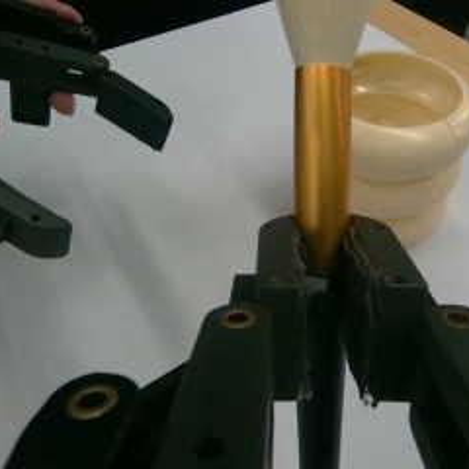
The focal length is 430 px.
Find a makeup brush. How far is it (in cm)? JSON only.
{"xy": [325, 24], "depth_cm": 8.7}
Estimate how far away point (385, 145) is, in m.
0.22
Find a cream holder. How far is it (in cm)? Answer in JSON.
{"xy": [413, 100], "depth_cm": 27.9}
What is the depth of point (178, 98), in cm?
40.9
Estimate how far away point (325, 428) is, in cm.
10.1
